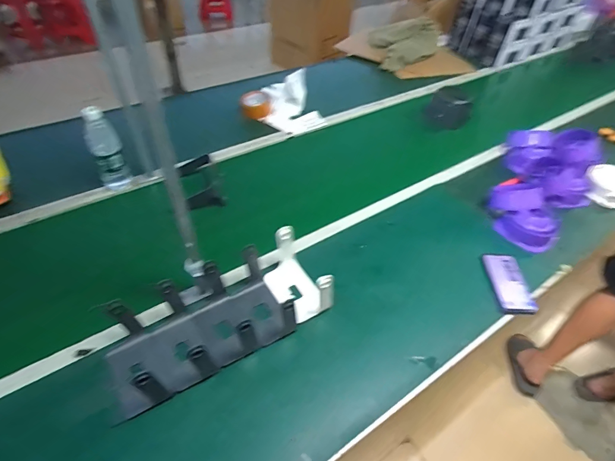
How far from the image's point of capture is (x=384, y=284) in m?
0.88

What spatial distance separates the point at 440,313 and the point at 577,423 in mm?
1173

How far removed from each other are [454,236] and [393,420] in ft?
2.54

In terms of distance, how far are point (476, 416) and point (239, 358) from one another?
3.568ft

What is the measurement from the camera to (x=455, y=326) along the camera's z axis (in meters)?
0.80

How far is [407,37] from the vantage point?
6.238ft

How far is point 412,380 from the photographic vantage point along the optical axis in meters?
0.71

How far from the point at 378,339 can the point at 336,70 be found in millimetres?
1165

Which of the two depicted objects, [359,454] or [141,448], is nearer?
[141,448]

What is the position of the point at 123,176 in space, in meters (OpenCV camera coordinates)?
(-0.527, -0.155, 1.064)

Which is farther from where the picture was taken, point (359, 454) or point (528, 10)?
point (528, 10)

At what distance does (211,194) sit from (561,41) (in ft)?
7.42

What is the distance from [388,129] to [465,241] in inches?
26.23

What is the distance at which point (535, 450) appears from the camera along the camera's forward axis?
1.31 meters

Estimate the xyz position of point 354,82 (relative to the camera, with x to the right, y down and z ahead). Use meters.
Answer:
(0.204, -0.645, 1.619)

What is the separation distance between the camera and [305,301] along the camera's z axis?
2.708 feet

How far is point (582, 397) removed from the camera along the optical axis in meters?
1.54

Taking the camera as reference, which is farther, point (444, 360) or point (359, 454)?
point (359, 454)

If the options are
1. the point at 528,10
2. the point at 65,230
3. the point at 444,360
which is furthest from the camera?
the point at 528,10

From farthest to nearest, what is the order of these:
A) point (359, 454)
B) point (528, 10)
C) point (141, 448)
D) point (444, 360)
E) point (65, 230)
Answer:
point (528, 10), point (359, 454), point (65, 230), point (444, 360), point (141, 448)

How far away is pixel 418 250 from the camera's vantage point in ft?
3.15

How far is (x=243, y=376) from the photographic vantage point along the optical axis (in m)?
0.70

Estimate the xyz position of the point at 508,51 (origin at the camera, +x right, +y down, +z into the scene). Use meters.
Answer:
(0.971, -0.863, 1.798)
